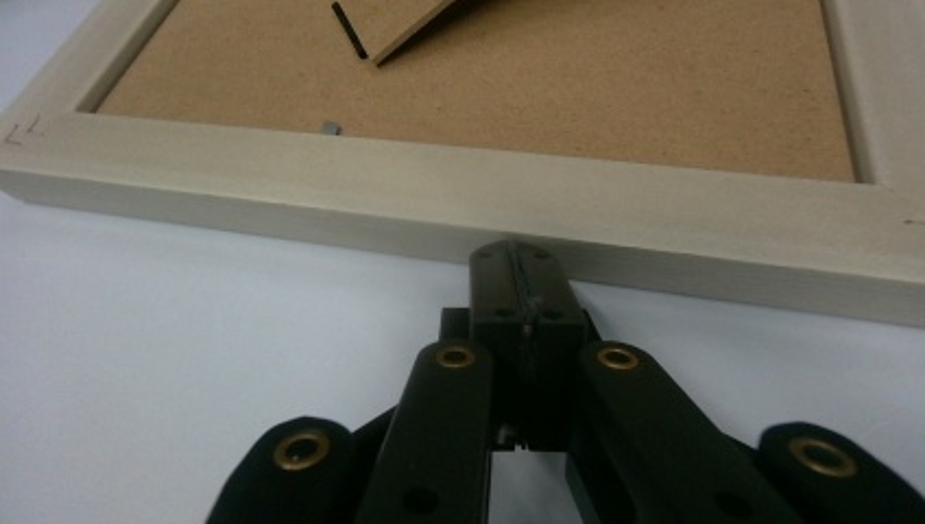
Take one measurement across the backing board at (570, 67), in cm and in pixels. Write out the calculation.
True span ~ 27.2 cm
Edge pixels: (161, 30), (836, 91)
Apparent span = sqrt((836 - 161)**2 + (91 - 30)**2) = 678 px
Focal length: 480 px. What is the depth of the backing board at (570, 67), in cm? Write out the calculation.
Depth = focal length * true span / apparent span = 480 * 27.2 / 678 = 19.3 cm
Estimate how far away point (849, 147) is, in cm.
14.0
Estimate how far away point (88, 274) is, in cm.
16.6
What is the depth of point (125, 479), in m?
0.129
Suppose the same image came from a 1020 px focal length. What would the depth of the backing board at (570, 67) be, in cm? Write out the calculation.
Depth = focal length * true span / apparent span = 1020 * 27.2 / 678 = 40.9 cm
